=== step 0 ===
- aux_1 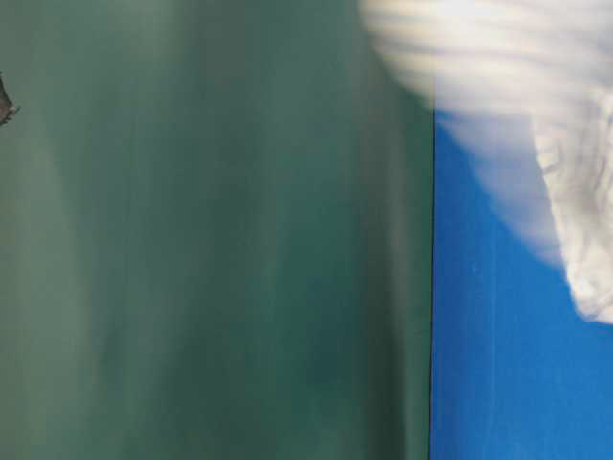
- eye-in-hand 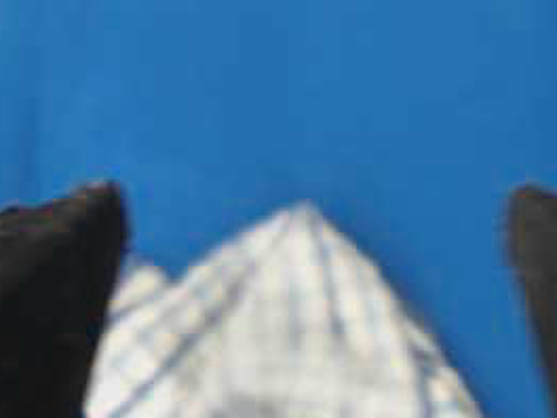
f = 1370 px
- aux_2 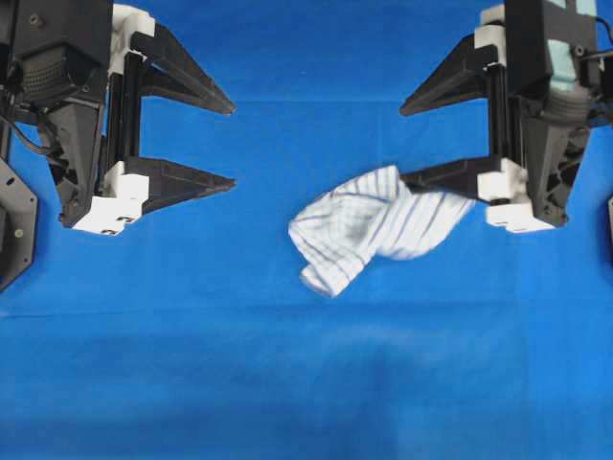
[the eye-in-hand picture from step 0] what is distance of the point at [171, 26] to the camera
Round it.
It's 52 cm away.

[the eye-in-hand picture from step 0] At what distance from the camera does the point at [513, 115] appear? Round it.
It's about 52 cm away.

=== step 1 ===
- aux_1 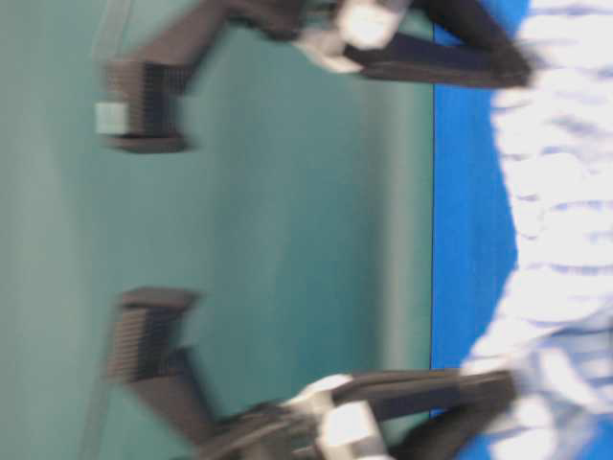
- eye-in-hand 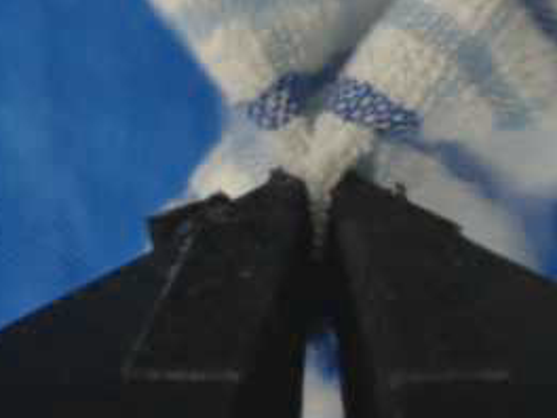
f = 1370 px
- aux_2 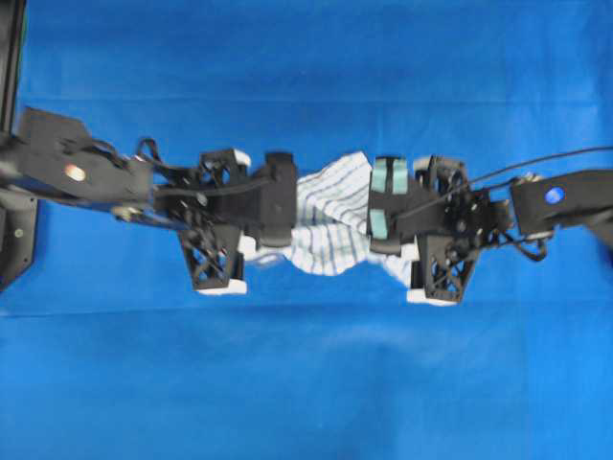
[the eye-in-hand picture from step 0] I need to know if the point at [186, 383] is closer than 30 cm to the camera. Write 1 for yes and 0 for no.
0

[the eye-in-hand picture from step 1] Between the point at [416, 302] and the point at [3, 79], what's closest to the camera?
The point at [416, 302] is closest.

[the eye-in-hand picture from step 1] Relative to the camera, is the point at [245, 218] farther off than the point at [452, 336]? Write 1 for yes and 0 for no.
1

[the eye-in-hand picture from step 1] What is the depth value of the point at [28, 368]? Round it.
Roughly 9 cm.

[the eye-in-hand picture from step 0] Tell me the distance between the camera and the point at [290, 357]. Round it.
The depth is 47 cm.

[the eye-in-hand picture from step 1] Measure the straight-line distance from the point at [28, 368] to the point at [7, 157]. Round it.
15 cm

